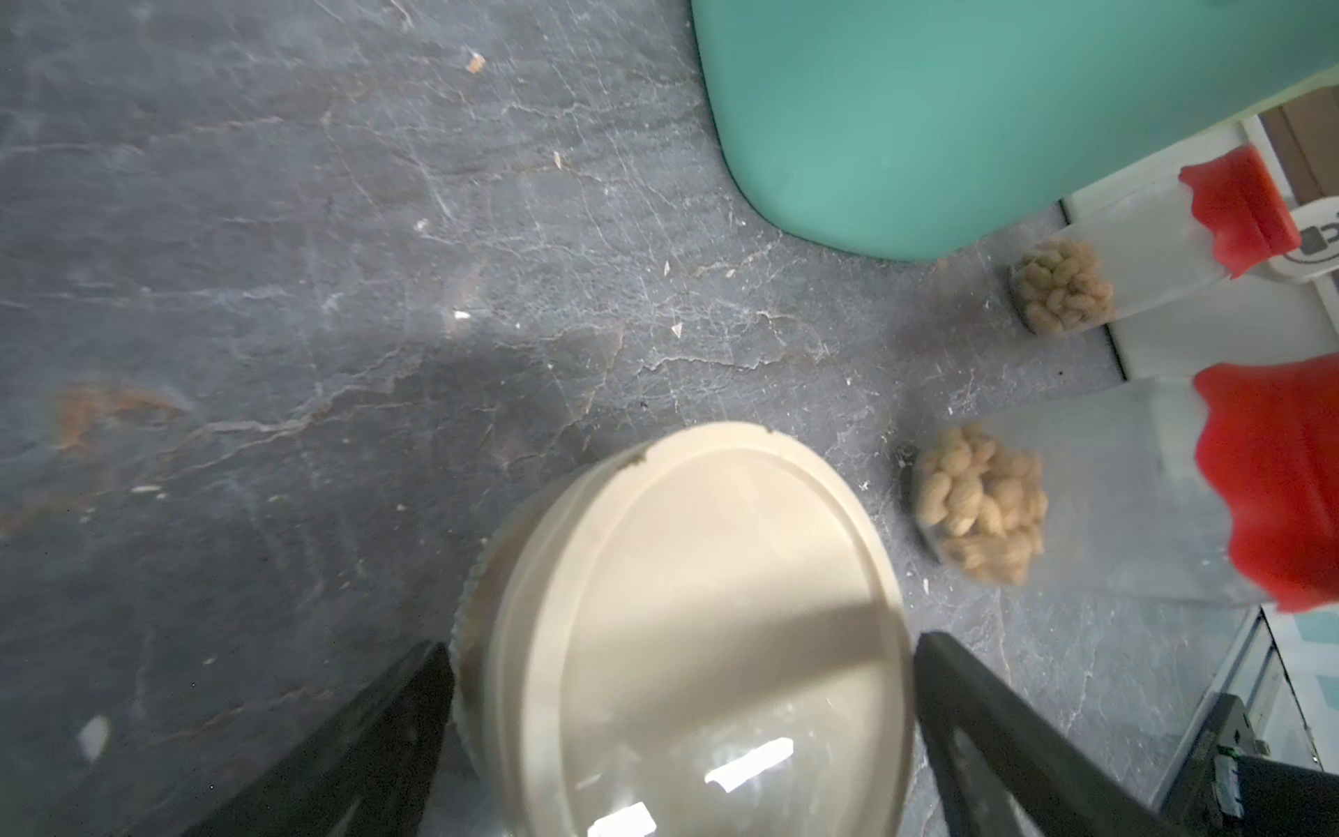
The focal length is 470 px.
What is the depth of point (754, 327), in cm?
20.2
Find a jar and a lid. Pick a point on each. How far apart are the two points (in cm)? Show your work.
Jar: pixel (1197, 228), depth ≈ 28.0 cm
Lid: pixel (699, 649), depth ≈ 7.8 cm
Difference across the image ≈ 33.9 cm
Depth difference = 28.0 − 7.8 = 20.2 cm
Straight-line distance = √(difference across the image² + depth difference²) = √(33.9² + 20.2²) = 39.5 cm
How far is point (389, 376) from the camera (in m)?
0.124
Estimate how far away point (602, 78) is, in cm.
19.1
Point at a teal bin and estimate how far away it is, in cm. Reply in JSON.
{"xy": [909, 120], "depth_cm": 16.2}
